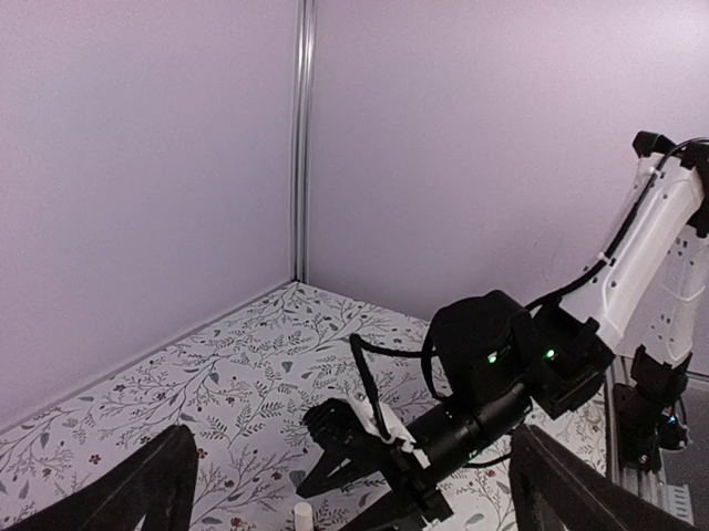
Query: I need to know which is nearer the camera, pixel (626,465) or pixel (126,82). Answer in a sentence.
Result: In this photo, of pixel (626,465) and pixel (126,82), the one closer to the camera is pixel (626,465).
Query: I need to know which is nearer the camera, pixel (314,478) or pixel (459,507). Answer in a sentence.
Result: In this photo, of pixel (314,478) and pixel (459,507), the one closer to the camera is pixel (314,478).
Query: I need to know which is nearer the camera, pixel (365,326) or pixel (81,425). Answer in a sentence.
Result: In this photo, of pixel (365,326) and pixel (81,425), the one closer to the camera is pixel (81,425).
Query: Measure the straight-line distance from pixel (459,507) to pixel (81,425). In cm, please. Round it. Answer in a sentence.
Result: From pixel (459,507) to pixel (81,425) it is 49 cm.
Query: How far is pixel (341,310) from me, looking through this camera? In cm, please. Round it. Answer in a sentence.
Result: Pixel (341,310) sits 77 cm from the camera.
